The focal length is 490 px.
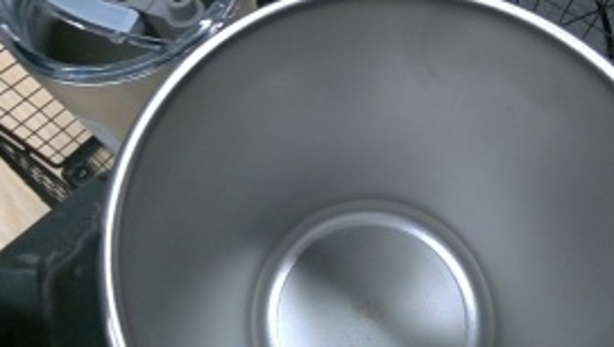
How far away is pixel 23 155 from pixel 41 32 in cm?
15.4

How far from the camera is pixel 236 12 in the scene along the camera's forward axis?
172 millimetres

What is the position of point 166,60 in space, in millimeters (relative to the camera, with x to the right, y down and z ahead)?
(-45, -37, 162)

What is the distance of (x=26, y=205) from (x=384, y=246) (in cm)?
30.5

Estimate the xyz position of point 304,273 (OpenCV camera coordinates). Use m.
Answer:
(0.000, 0.023, 0.114)

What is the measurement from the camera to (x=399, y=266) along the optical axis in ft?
0.368

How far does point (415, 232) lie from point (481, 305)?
2.1 cm

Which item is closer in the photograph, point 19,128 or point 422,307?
point 422,307

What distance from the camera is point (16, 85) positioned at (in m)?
0.381

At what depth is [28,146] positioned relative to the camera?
0.309 metres

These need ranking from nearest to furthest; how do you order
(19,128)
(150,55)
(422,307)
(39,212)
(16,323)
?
(16,323)
(422,307)
(150,55)
(39,212)
(19,128)

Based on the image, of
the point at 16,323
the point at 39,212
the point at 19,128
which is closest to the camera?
the point at 16,323

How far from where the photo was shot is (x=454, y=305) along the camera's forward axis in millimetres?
107

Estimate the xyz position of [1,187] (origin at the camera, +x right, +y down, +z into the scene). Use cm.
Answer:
(-20.7, 0.9, 34.8)

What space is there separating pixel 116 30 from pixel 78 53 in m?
0.020

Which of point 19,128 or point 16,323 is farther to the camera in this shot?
point 19,128

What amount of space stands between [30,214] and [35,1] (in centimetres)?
19.8

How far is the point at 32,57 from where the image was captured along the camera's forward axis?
0.166 m

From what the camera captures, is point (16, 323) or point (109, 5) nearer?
point (16, 323)

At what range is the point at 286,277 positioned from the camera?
0.372 ft

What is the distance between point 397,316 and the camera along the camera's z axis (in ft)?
0.352

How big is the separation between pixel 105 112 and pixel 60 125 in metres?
0.214

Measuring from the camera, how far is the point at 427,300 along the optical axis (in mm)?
108
